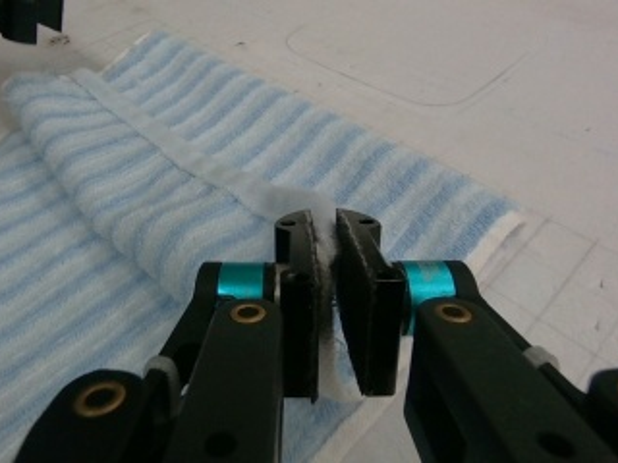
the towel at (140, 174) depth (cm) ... 20.0
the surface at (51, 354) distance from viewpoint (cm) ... 15.0
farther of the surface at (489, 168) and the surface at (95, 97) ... surface at (95, 97)
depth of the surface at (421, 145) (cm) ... 22.0
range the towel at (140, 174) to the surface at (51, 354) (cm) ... 9.1
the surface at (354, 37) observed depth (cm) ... 30.1
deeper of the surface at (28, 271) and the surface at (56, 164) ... surface at (56, 164)
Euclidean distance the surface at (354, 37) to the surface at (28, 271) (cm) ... 25.4
